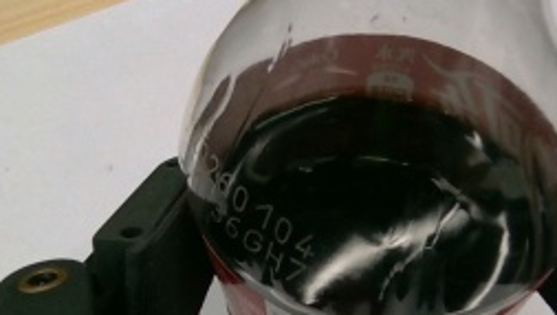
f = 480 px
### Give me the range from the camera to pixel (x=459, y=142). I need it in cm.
6.6 centimetres

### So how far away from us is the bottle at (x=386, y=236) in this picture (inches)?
2.6 inches

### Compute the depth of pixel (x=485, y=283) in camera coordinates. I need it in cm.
6.4 centimetres

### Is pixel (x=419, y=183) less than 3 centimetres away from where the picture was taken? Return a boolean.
false

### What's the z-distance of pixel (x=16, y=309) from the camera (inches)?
2.6 inches

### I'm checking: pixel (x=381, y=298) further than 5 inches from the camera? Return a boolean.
false

